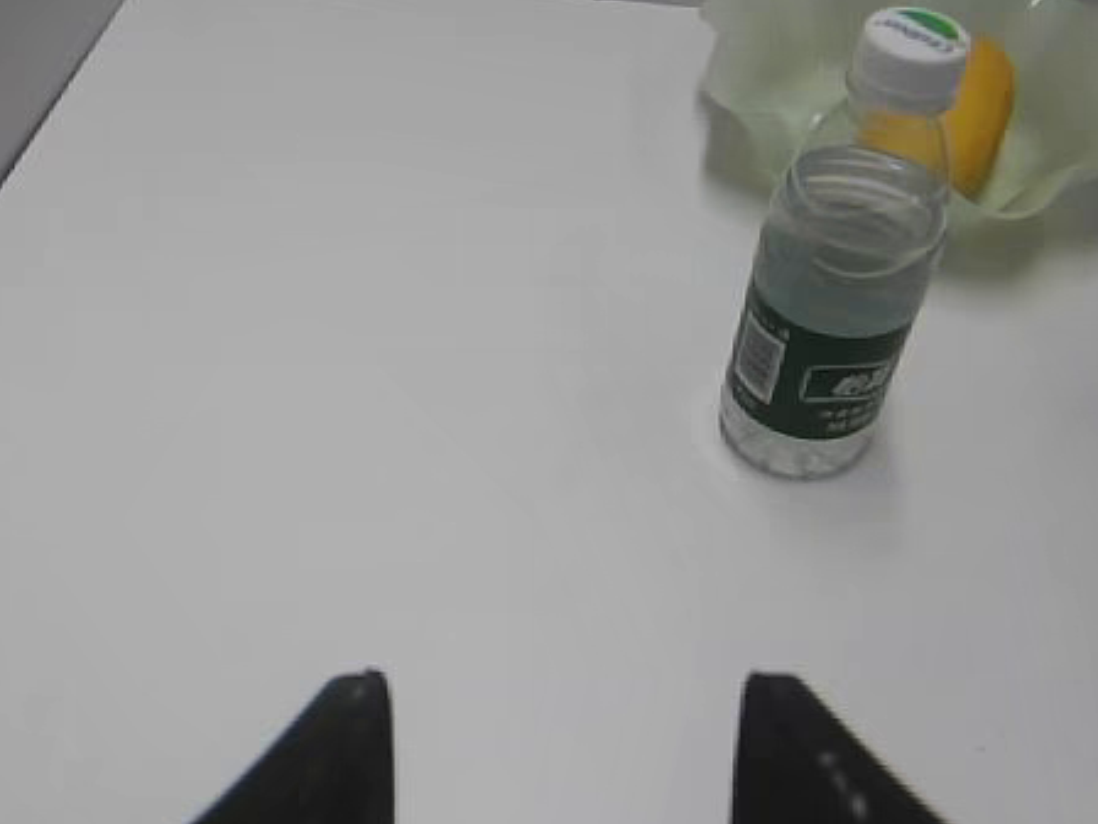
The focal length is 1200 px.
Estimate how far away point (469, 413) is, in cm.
47.2
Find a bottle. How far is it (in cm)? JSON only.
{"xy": [859, 212], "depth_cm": 37.2}
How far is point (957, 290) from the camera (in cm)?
53.3
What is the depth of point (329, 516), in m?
0.435
